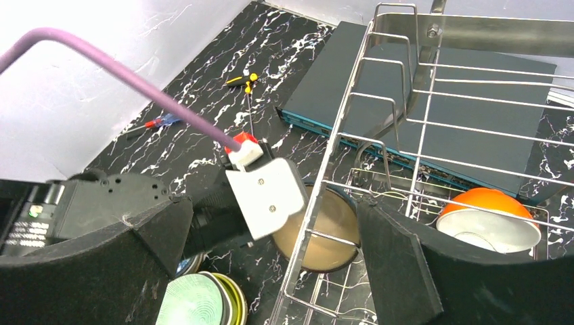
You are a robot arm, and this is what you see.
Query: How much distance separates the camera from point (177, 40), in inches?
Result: 30 inches
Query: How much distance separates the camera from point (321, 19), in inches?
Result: 31 inches
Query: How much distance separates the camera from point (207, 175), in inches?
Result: 25 inches
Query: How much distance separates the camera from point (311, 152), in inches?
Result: 24 inches
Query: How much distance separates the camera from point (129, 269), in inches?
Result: 4 inches
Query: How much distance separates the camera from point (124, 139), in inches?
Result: 29 inches
